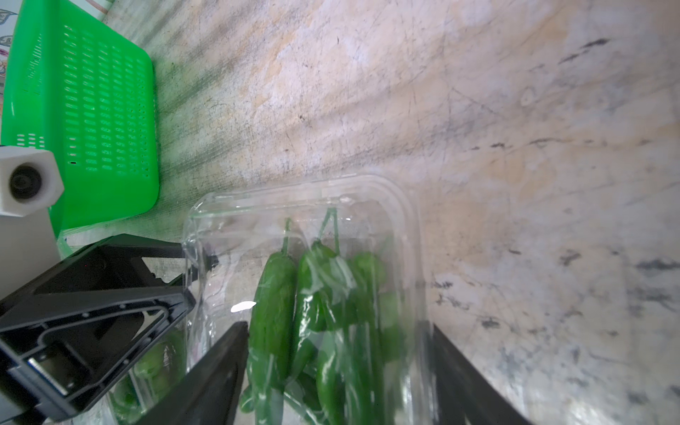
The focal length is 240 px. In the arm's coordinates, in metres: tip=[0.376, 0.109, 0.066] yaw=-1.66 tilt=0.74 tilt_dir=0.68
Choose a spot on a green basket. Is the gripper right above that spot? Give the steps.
Green basket: pixel (79, 111)
Where the gripper would land: (384, 297)
Gap right in the image ≈ -0.274 m
Gap up in the image ≈ 0.136 m
Image right, in the arm's axes = (cos(yaw), sin(yaw)) = (cos(-1.66), sin(-1.66)) = (-0.089, -0.996)
Image up, in the arm's axes = (-sin(yaw), cos(yaw)) = (0.996, -0.089)
Move = gap right · image right + gap up · image up = -0.274 · (-0.089, -0.996) + 0.136 · (0.996, -0.089) = (0.160, 0.261) m
Goal = tip + move = (0.376, 0.109) + (0.160, 0.261) = (0.536, 0.370) m
Distance to move = √(0.160² + 0.261²) = 0.306 m
Lined up (within 0.02 m)? 0.306 ≥ 0.02, so no
